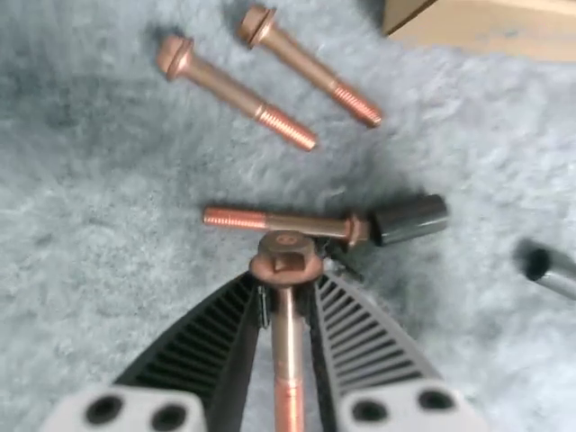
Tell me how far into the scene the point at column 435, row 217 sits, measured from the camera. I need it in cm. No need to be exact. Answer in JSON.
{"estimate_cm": 19}
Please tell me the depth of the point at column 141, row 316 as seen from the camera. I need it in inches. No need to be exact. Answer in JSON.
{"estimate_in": 7}
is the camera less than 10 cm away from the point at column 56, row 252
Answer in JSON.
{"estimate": false}
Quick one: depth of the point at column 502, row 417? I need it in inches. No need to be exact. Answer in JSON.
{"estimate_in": 9}
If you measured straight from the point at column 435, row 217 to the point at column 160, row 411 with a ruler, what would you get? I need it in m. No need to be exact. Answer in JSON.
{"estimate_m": 0.15}
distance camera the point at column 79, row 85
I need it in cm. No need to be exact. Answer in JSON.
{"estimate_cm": 17}
